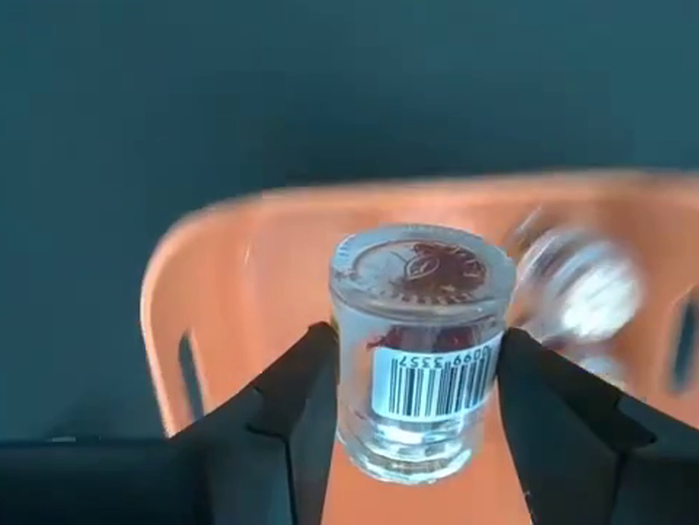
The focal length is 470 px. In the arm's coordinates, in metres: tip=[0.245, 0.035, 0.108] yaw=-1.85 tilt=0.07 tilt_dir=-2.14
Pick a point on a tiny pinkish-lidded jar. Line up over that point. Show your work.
Tiny pinkish-lidded jar: pixel (420, 363)
Going straight down, the gripper lands at: (426, 344)
Gap right in the image ≈ -0.005 m
Gap up in the image ≈ 0.009 m, after correcting for the viewing angle (in raw pixels, the point is below the landing spot)
Image right, in the arm's axes = (cos(yaw), sin(yaw)) = (cos(-1.85), sin(-1.85)) = (-0.276, -0.961)
Image up, in the arm's axes = (-sin(yaw), cos(yaw)) = (0.961, -0.276)
Move = gap right × image right + gap up × image up = -0.005 × (-0.276, -0.961) + 0.009 × (0.961, -0.276) = (0.010, 0.002) m
New position = tip + move = (0.245, 0.035) + (0.010, 0.002) = (0.255, 0.037) m
Distance to move = √(0.010² + 0.002²) = 0.010 m
Already lined up (within 0.02 m)? 0.010 < 0.02, so yes
